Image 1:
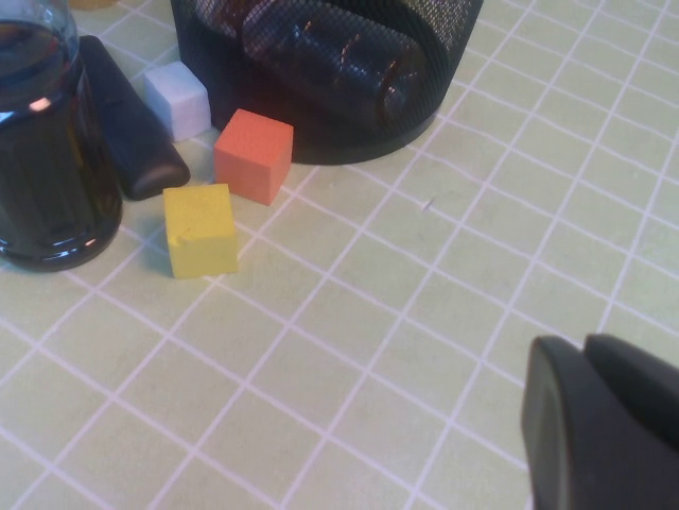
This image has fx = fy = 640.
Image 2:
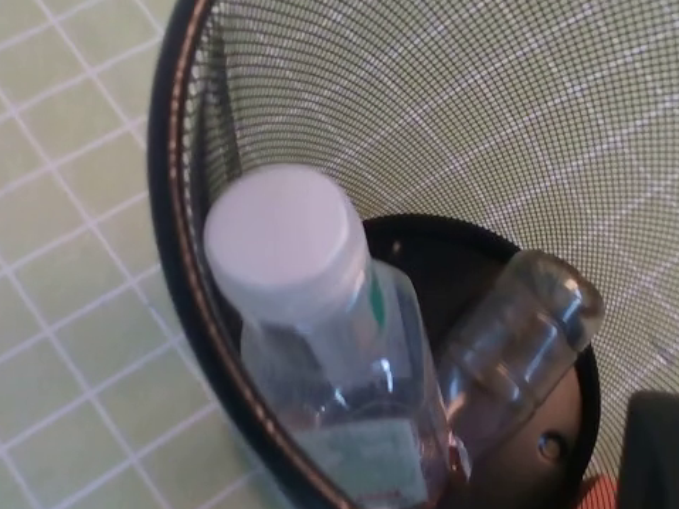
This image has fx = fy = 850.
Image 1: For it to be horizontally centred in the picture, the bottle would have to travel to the right.
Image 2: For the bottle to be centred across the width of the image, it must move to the left.
